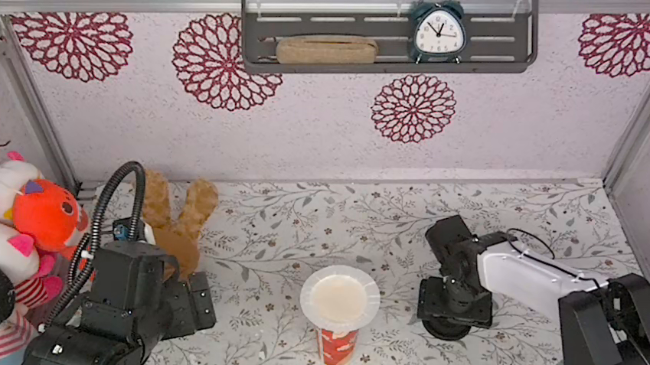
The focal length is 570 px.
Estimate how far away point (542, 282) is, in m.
0.634
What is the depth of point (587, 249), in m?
1.129
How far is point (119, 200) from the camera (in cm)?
121.5
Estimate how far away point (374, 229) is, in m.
1.164
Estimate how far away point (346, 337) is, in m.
0.866
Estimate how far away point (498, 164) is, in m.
1.264
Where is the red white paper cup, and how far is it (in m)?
(338, 350), 0.899 m
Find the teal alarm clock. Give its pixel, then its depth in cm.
(438, 31), 91.4 cm
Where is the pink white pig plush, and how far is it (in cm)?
(29, 270), 88.9 cm
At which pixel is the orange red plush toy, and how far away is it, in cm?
(40, 206), 88.8 cm
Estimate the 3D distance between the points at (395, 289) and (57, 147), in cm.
74.8
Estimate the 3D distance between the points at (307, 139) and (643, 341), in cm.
79.5
